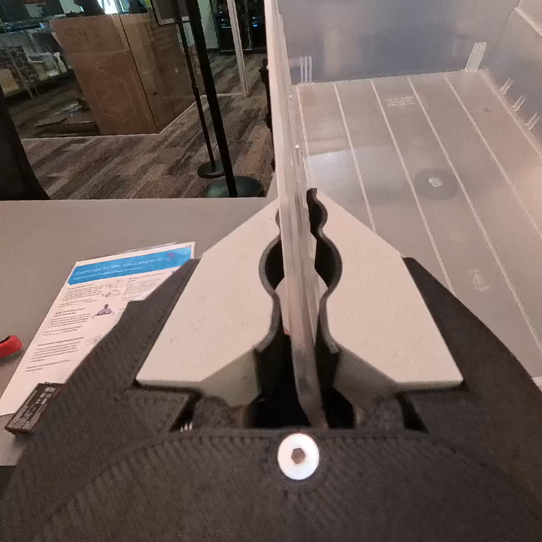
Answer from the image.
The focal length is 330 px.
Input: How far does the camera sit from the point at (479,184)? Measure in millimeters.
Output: 216 mm
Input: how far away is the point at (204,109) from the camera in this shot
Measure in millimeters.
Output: 3595 mm
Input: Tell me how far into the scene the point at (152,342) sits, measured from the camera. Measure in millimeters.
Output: 76 mm
